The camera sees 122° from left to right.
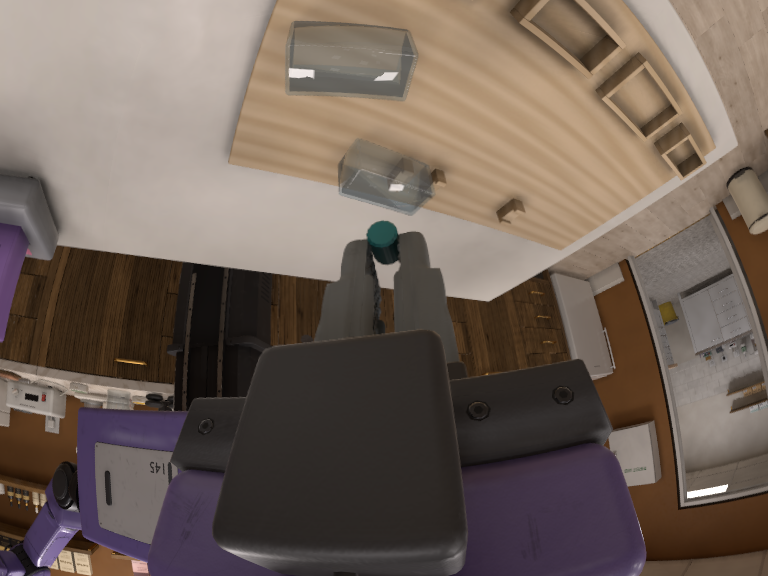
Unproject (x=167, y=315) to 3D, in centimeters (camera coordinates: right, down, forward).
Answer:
(-80.9, 10.3, 117.3)

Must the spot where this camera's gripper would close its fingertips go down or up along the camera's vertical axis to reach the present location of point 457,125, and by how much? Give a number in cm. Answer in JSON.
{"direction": "up", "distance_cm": 9.3}

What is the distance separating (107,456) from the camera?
0.40m

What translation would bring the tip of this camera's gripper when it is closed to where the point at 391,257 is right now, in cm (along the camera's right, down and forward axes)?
(0.1, -0.2, -0.7)

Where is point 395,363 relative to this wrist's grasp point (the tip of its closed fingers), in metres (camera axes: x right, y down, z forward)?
(-0.001, 0.022, -0.107)

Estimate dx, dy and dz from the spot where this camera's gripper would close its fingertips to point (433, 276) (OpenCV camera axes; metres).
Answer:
(0.014, 0.007, -0.039)

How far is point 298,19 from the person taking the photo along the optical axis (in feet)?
0.45

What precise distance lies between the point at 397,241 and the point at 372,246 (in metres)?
0.01

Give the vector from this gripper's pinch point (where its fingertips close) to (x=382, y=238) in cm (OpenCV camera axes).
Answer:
(-0.3, -0.9, -1.5)

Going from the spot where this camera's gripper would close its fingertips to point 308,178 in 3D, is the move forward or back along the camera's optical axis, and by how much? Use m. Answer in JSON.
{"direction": "forward", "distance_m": 0.089}

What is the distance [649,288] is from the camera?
10.668 feet

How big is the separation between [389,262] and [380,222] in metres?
0.02

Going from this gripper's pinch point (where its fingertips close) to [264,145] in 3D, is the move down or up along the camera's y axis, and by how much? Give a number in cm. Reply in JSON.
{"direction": "up", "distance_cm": 8.1}

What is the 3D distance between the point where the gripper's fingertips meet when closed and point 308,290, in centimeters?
139.0

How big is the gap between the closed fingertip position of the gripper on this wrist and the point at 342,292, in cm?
4.2

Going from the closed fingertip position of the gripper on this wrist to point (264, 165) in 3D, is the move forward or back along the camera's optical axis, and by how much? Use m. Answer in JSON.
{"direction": "forward", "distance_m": 0.070}

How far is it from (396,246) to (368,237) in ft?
0.04

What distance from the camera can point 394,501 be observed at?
0.114 ft

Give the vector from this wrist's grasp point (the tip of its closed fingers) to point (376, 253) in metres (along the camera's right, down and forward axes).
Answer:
(-0.005, -0.003, -0.009)

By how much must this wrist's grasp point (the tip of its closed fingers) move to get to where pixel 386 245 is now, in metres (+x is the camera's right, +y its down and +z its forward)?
(-0.001, -0.006, -0.016)
